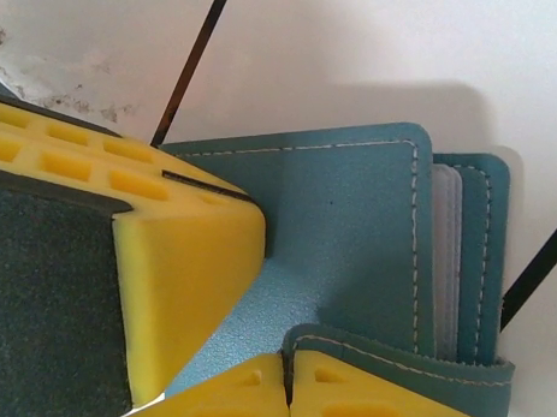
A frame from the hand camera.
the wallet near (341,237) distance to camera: 4 in
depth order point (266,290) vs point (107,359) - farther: point (266,290)
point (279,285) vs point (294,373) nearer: point (294,373)
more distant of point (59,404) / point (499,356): point (499,356)
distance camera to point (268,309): 4 in
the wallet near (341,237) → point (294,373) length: 1 in
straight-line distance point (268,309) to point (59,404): 2 in
